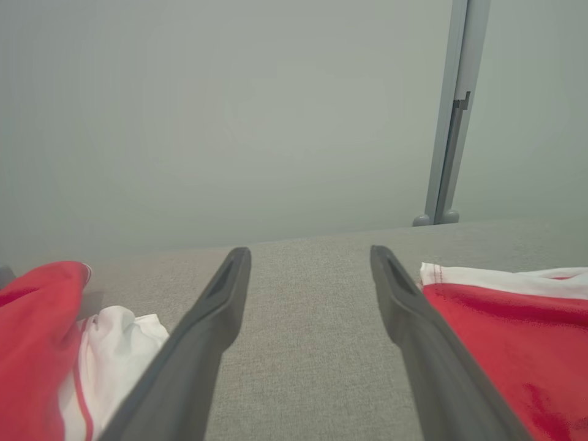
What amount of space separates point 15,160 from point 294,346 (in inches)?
24.68

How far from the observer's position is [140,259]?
38.4 centimetres

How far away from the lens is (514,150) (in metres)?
0.623

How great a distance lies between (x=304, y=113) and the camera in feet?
1.833

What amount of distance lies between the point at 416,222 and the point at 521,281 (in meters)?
0.457

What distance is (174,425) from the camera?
0.055 meters

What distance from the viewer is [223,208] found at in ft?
2.078

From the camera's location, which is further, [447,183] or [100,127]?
[447,183]

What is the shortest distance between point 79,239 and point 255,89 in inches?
18.53

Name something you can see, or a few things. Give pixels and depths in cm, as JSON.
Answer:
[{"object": "garment", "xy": [566, 343], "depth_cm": 19.7}, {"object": "grey post", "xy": [457, 122], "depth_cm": 59.6}]

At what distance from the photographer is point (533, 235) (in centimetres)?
34.5

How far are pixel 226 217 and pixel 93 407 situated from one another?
1.587 ft

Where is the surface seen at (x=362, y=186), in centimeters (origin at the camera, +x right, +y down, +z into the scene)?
(14.7, -7.1, 63.6)

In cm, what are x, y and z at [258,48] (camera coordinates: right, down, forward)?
(-6.0, -29.0, 50.5)

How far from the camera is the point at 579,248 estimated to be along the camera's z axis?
0.308 metres

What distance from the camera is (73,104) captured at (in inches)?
20.39

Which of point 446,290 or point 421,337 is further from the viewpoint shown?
point 446,290

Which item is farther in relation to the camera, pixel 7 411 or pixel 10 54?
pixel 10 54
